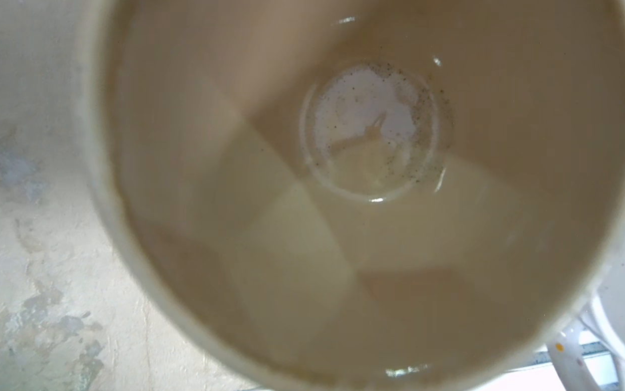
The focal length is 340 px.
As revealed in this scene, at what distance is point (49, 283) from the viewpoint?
0.221 m

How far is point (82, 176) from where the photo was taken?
0.672 feet

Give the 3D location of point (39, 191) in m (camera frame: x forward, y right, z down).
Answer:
(0.209, -0.147, -0.004)

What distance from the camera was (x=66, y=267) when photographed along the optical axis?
21.8cm

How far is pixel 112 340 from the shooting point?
0.742 ft

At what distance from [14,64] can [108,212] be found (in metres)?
0.200

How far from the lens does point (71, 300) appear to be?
22.2cm

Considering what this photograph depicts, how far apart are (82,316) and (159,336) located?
44 mm

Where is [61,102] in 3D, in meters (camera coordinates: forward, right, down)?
(0.196, -0.132, -0.048)

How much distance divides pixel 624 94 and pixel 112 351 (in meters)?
0.264

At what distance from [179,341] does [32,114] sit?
0.143 metres

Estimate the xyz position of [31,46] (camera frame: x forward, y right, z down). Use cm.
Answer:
(19.1, -14.5, -7.4)

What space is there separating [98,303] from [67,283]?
2.0cm

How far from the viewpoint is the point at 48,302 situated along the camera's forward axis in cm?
22.4

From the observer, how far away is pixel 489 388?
217 mm

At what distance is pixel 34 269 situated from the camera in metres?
0.220

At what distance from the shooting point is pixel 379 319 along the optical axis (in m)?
0.071
